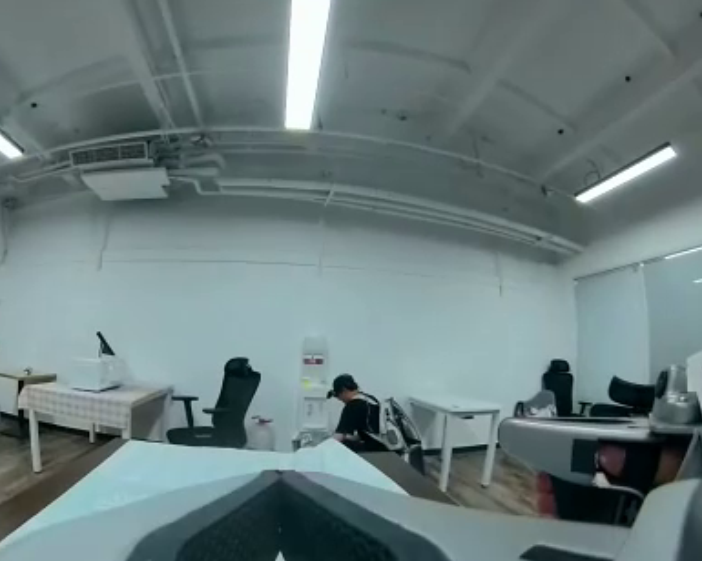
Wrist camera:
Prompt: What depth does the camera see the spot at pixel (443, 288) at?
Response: Approximately 11.2 feet.

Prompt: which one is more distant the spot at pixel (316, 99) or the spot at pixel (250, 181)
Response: Farther: the spot at pixel (250, 181)

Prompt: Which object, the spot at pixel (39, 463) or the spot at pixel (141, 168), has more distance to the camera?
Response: The spot at pixel (141, 168), it's more distant.

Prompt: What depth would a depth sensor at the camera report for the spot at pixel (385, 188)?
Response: The spot at pixel (385, 188) sits about 10.9 feet away.

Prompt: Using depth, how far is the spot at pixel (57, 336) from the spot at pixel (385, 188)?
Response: roughly 13.8 feet

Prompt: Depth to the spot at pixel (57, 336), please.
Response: 6.3 feet, roughly.

